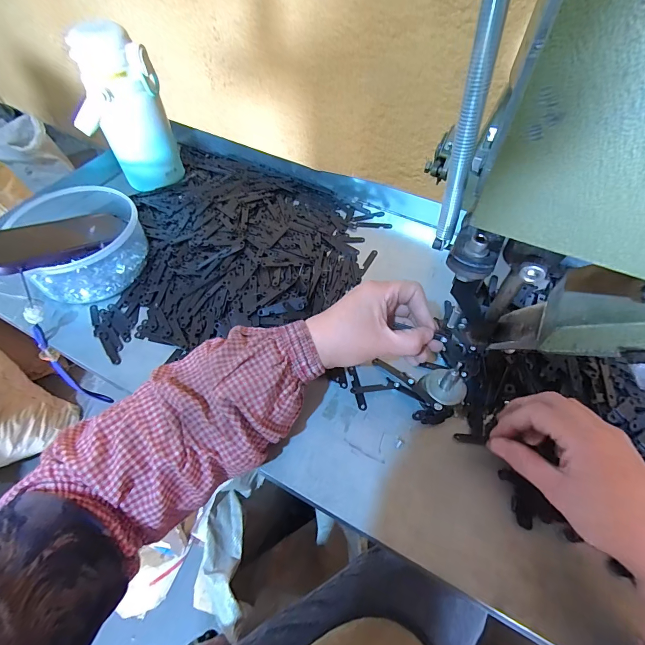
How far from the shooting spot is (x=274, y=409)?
0.957 ft

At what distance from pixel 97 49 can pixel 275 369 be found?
0.462 m

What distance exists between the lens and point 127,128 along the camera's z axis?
485mm

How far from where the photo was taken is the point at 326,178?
0.550m

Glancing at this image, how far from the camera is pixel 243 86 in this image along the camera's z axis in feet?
4.455

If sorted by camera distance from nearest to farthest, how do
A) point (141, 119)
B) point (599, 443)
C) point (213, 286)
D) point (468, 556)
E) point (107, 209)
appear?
point (599, 443) < point (468, 556) < point (213, 286) < point (141, 119) < point (107, 209)

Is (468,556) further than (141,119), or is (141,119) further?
(141,119)

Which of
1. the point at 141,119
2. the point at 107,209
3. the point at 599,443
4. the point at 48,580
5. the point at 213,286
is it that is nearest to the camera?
the point at 48,580

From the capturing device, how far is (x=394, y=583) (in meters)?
0.424

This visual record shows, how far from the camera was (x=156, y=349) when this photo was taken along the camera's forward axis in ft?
1.293

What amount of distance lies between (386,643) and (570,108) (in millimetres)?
491

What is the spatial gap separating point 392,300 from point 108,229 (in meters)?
0.420

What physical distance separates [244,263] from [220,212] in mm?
118

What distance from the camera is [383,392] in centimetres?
36.6

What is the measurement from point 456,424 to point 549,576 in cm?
12.9

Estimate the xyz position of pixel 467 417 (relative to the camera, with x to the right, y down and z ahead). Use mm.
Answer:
(143, 94, 347)

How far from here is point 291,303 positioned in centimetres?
40.0

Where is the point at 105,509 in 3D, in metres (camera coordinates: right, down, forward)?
(-0.160, 0.138, 0.258)

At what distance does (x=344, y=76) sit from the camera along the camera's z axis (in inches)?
44.72

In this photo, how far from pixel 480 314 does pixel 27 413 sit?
1.322 m

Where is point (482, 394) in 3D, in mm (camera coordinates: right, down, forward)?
(160, 72, 351)

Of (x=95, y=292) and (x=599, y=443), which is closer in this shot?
(x=599, y=443)

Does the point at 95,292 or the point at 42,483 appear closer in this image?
the point at 42,483
